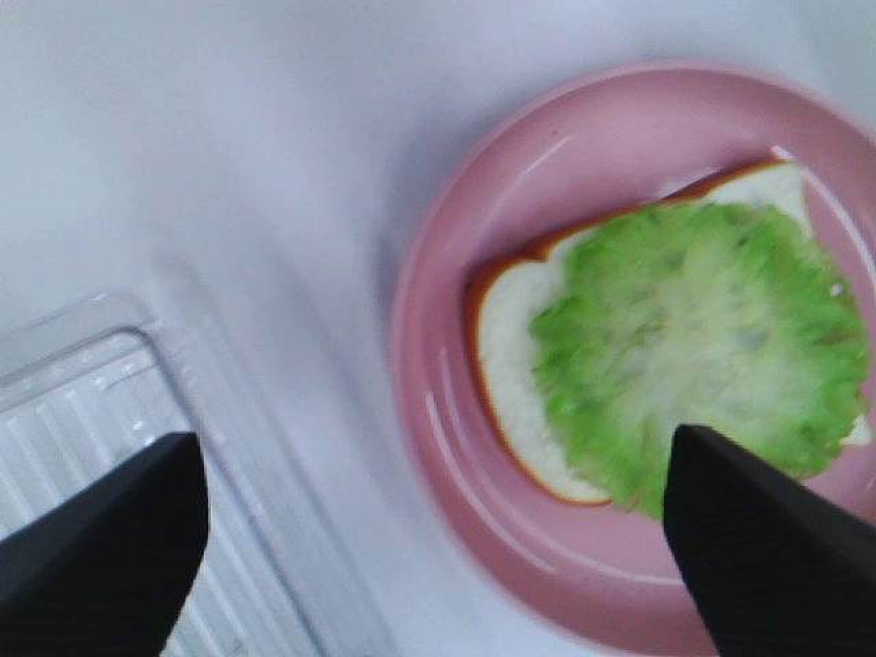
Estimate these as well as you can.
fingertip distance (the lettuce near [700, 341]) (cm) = 14.3
